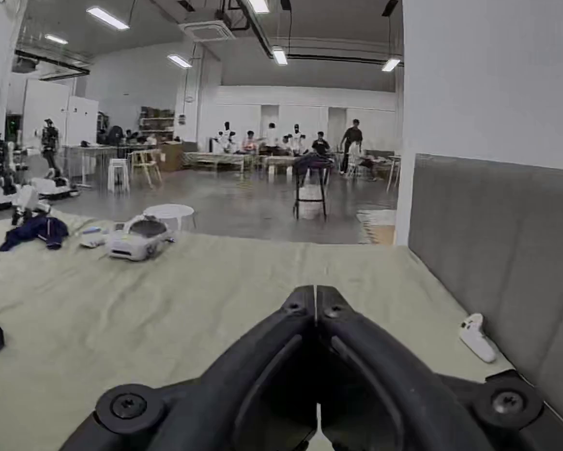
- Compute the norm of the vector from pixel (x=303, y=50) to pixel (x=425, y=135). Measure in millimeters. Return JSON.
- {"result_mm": 7719}
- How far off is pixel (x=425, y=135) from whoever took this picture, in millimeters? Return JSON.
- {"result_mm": 1021}
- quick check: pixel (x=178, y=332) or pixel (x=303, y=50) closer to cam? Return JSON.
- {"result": "pixel (x=178, y=332)"}
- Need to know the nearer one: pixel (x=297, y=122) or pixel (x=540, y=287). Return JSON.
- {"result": "pixel (x=540, y=287)"}
